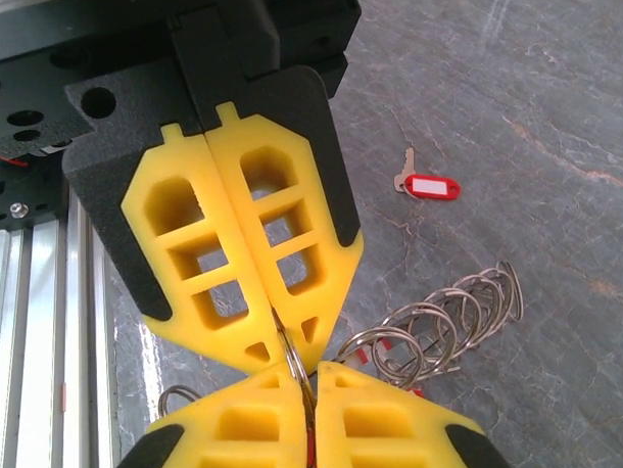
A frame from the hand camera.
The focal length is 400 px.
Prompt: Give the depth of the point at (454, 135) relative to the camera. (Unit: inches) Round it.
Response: 15

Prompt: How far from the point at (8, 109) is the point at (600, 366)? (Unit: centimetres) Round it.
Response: 34

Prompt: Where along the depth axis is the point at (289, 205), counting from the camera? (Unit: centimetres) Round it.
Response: 9

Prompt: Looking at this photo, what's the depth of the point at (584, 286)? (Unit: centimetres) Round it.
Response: 30

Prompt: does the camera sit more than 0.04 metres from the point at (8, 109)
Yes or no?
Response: yes

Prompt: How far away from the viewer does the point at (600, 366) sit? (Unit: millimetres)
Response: 267

